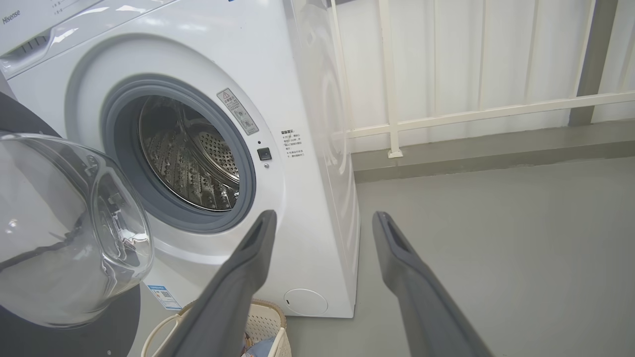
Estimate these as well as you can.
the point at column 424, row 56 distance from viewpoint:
1.149 metres.
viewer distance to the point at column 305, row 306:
0.611 metres.
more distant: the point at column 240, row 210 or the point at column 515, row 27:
The point at column 515, row 27.
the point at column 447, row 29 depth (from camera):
1.053 metres.
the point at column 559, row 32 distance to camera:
0.916 metres.
